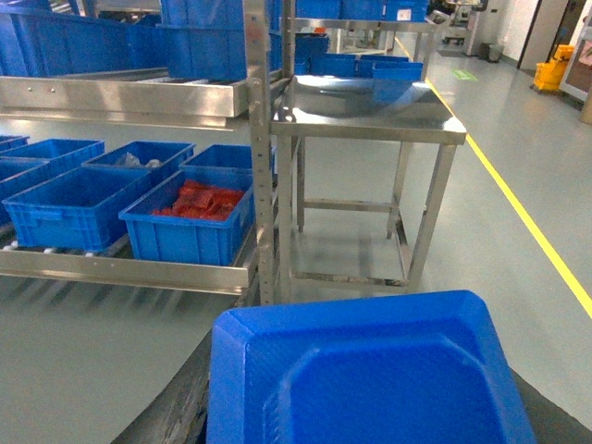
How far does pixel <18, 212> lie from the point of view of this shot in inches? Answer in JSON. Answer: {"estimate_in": 47}
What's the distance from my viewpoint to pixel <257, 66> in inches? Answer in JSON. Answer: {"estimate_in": 37}
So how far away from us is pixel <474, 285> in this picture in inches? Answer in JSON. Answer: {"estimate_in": 66}
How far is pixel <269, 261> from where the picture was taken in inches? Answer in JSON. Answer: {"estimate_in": 51}
